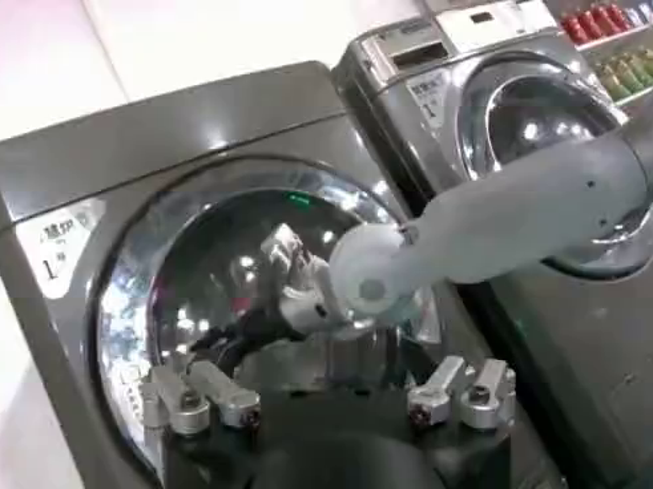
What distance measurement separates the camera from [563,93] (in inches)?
45.24

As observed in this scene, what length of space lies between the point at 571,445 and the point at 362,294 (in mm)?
663

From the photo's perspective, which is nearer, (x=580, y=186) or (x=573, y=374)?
(x=580, y=186)

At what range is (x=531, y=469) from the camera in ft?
2.62

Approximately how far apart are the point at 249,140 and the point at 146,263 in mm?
309

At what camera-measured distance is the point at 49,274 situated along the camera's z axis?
59.3 centimetres

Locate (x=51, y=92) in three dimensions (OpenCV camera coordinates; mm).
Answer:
(-1031, -570, 1572)

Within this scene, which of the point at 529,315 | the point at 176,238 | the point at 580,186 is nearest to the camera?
the point at 580,186

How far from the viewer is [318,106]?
0.90 m

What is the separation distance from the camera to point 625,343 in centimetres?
93.7

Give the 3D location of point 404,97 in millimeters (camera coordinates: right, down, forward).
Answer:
(168, -317, 958)

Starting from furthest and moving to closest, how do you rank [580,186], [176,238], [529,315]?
[529,315] → [176,238] → [580,186]

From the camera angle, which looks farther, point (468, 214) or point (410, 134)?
point (410, 134)

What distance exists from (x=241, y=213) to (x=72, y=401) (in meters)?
0.36

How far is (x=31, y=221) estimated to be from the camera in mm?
605

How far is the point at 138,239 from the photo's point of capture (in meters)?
0.63

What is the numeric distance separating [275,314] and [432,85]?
0.73 metres

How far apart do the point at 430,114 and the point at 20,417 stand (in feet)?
4.55

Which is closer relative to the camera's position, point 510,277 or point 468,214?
point 468,214

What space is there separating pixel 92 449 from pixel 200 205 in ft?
1.22

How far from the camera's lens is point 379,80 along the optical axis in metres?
0.96

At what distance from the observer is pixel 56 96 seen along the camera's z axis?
5.162ft

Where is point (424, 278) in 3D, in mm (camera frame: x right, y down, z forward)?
(97, 34, 441)
